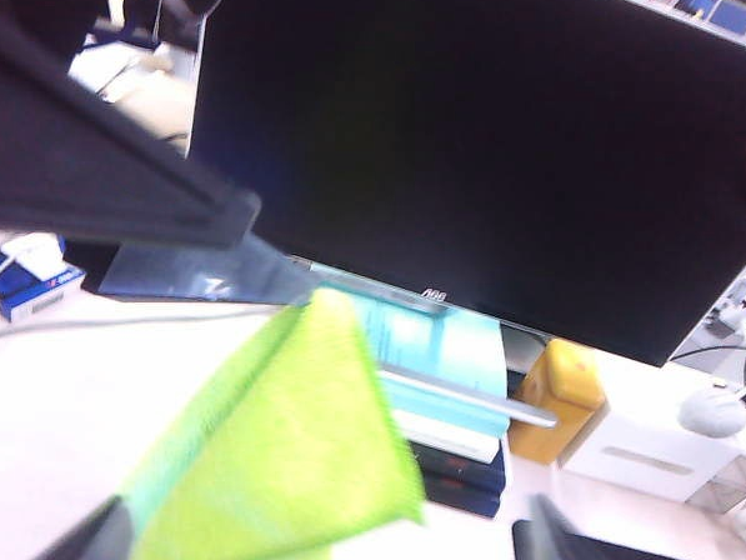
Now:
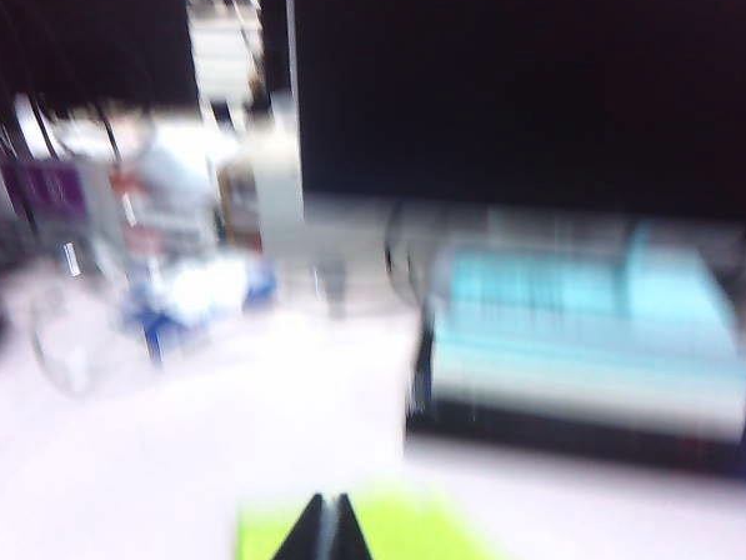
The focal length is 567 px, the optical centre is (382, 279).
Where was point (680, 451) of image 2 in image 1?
[448, 466]
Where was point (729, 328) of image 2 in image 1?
[505, 374]
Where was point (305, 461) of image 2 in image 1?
[148, 445]
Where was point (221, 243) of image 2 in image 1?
hidden
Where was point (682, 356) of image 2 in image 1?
[465, 397]
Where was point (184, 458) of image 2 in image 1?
[31, 432]
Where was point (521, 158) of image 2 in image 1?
[378, 229]
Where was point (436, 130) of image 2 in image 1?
[313, 192]
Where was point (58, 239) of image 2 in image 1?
out of view
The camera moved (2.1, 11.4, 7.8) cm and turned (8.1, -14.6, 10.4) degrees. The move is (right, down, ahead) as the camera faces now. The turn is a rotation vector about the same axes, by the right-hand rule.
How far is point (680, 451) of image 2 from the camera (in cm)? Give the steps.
In image 1: (448, 466)
Lens distortion: small
Without the rotation = (448, 466) rotated by (-8.1, 14.6, -10.4) degrees = (657, 547)
Disparity in y = 547 − 451 = 96 px
Pixels from centre = 547 − 279 = 268 px
Depth = (focal length × move down − pixels from centre × move ahead) / disparity = (567 × 11.4 − 268 × 7.8) / 96 = (6463.8 − 2090.4) / 96 = 4373.4 / 96 = 45.6 cm
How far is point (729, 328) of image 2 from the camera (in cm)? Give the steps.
In image 1: (505, 374)
Lens distortion: small
Without the rotation = (505, 374) rotated by (-8.1, 14.6, -10.4) degrees = (702, 431)
Disparity in y = 431 − 328 = 103 px
Pixels from centre = 431 − 279 = 152 px
Depth = (focal length × move down − pixels from centre × move ahead) / disparity = (567 × 11.4 − 152 × 7.8) / 103 = (6463.8 − 1185.6) / 103 = 5278.2 / 103 = 51.2 cm
